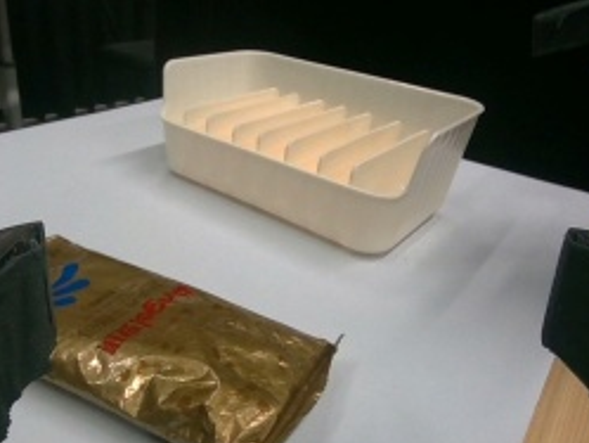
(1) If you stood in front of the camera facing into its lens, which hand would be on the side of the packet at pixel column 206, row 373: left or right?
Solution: right
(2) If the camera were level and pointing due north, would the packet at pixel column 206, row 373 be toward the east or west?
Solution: west
